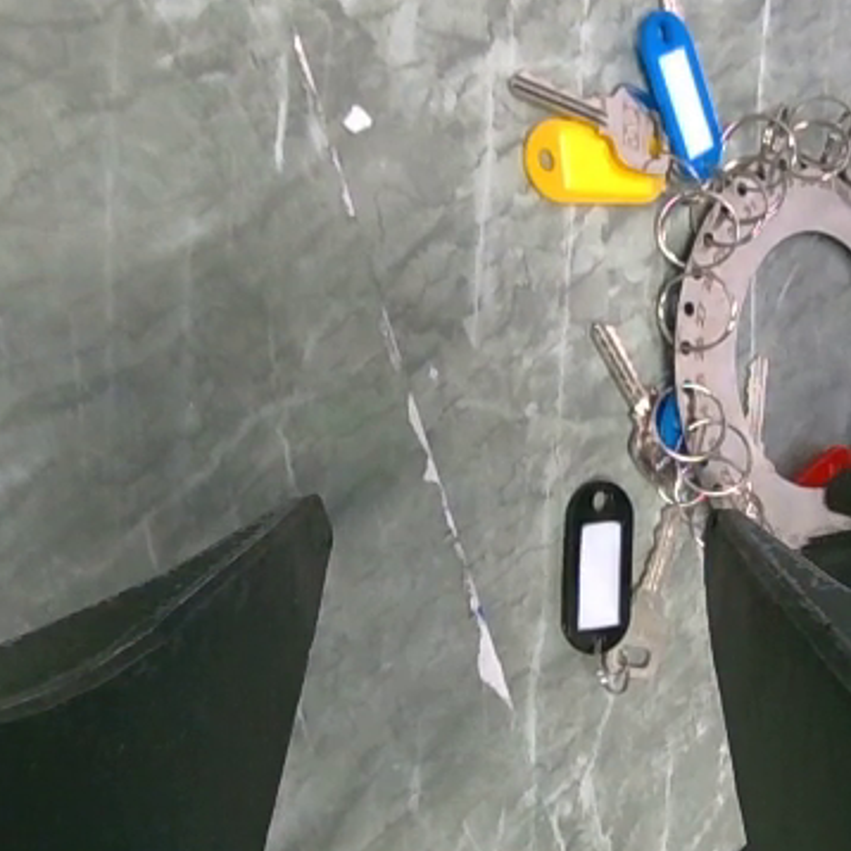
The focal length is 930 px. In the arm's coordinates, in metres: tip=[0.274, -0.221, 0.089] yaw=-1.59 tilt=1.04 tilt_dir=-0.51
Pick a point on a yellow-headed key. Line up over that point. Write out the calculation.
Yellow-headed key: at (576, 167)
Spot straight below the gripper: (308, 485)
Offset right in the picture ≈ 0.069 m
Offset up in the picture ≈ 0.080 m
Picture right, in the arm's axes = (cos(yaw), sin(yaw)) = (cos(-1.59), sin(-1.59)) = (-0.019, -1.000)
Picture up, in the arm's axes = (-sin(yaw), cos(yaw)) = (1.000, -0.019)
Move = offset right × picture right + offset up × picture up = 0.069 × (-0.019, -1.000) + 0.080 × (1.000, -0.019) = (0.079, -0.071) m
New position = tip + move = (0.274, -0.221) + (0.079, -0.071) = (0.353, -0.292) m
Length of the move = √(0.079² + (-0.071)²) = 0.106 m
Already lined up (within 0.02 m)? 0.106 ≥ 0.02, so no
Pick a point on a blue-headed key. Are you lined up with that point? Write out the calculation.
Blue-headed key: at (664, 43)
Spot straight below the gripper: (308, 485)
Offset right in the picture ≈ 0.098 m
Offset up in the picture ≈ 0.120 m
Picture right, in the arm's axes = (cos(yaw), sin(yaw)) = (cos(-1.59), sin(-1.59)) = (-0.019, -1.000)
Picture up, in the arm's axes = (-sin(yaw), cos(yaw)) = (1.000, -0.019)
Move = offset right × picture right + offset up × picture up = 0.098 × (-0.019, -1.000) + 0.120 × (1.000, -0.019) = (0.118, -0.100) m
New position = tip + move = (0.274, -0.221) + (0.118, -0.100) = (0.392, -0.321) m
Length of the move = √(0.118² + (-0.100)²) = 0.155 m
Lined up (within 0.02 m)? 0.155 ≥ 0.02, so no
